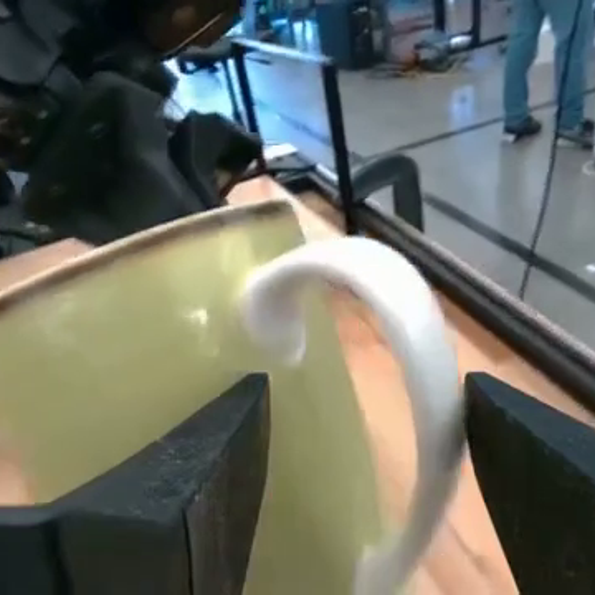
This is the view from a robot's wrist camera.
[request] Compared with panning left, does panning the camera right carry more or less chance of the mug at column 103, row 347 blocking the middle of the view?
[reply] less
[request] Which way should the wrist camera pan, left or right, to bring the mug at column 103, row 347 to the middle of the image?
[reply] left
